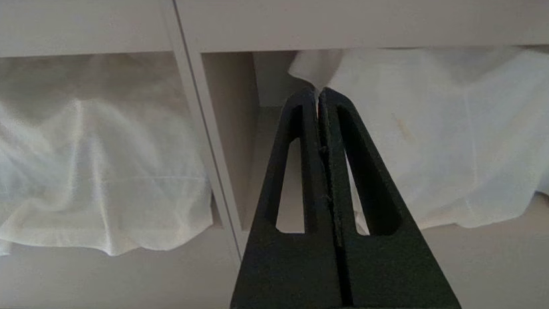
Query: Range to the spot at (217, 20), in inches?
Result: The depth is 18.6 in.
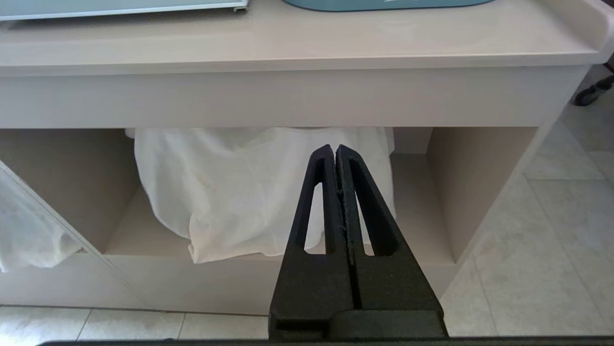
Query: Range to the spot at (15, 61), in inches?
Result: The depth is 14.8 in.
